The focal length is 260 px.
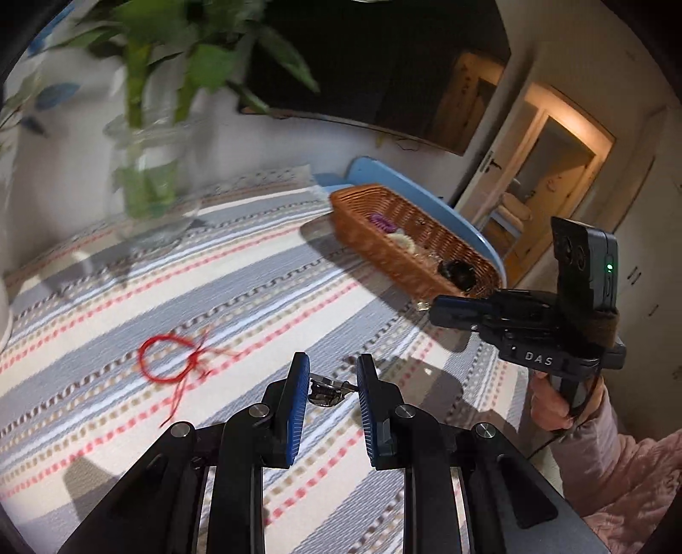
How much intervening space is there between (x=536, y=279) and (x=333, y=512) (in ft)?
8.408

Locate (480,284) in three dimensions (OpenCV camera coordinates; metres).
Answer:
(0.258, -0.012, 0.418)

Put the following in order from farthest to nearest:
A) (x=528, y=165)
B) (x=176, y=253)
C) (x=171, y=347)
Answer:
(x=528, y=165), (x=176, y=253), (x=171, y=347)

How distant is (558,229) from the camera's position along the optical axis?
16.2 cm

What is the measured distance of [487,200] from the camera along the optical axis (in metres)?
1.997

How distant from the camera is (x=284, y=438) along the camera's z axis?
70mm

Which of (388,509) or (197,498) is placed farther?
(388,509)

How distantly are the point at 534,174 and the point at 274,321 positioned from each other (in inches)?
178.61

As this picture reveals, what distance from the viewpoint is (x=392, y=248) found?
31.4 cm

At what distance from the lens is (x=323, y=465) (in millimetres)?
183

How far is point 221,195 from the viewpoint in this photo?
1.254 feet

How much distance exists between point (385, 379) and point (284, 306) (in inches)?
5.27

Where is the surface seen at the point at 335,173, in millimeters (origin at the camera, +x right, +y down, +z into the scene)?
(0, -288, 599)

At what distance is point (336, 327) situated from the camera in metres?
0.287

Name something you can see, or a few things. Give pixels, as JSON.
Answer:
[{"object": "small metal clasp", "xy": [326, 390]}, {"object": "red string bracelet", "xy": [169, 358]}]

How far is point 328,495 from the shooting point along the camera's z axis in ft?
0.541

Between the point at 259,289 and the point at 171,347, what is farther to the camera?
the point at 259,289

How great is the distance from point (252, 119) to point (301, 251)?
239mm
